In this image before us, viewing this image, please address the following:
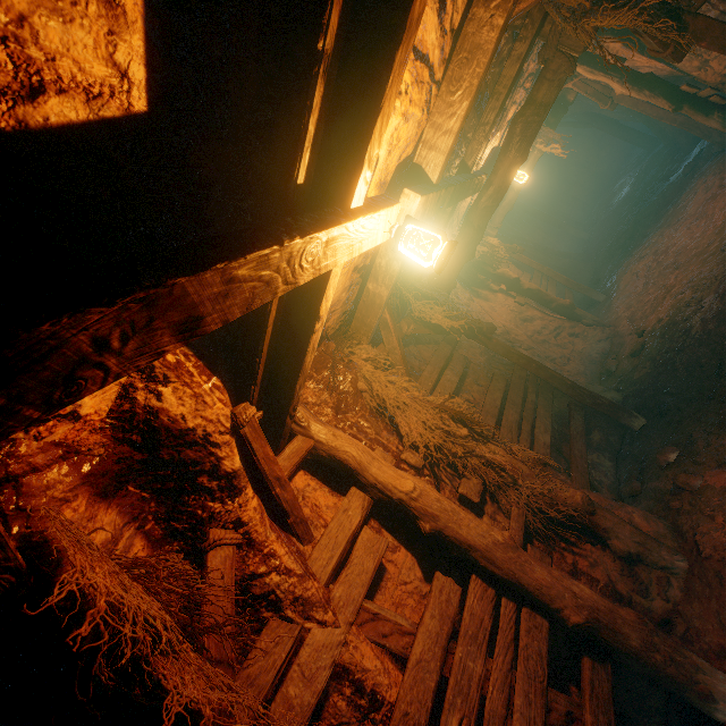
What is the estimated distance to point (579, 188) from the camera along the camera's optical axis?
21.0 m

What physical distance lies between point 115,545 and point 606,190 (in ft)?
82.7

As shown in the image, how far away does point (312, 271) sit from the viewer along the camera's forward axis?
181 centimetres

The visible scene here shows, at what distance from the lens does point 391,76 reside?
1.63 meters

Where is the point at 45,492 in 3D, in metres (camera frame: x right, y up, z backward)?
(-1.34, -0.55, -1.54)

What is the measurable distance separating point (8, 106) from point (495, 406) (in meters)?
5.30

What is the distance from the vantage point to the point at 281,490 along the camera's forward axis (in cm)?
281

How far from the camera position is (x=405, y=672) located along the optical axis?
2.52m

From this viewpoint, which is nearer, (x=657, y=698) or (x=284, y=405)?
(x=284, y=405)

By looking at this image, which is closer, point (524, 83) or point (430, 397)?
point (430, 397)

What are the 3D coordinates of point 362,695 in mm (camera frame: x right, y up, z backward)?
(-4, -2227, -2428)

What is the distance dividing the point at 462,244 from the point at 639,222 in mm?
9151

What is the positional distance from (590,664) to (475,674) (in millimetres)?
1078

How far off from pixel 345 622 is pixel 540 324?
8.05 meters

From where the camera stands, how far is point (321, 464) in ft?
12.3

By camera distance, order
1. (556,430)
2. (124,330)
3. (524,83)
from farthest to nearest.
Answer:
(524,83) > (556,430) > (124,330)

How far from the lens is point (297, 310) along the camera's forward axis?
2.46 metres

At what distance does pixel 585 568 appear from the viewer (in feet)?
12.7

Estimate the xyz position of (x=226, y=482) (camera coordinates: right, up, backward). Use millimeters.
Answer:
(-935, -818, -2482)

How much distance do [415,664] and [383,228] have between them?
304 cm

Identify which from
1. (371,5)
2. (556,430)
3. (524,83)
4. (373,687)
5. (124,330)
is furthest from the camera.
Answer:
(524,83)

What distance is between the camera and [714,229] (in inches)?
275

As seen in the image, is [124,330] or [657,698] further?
[657,698]
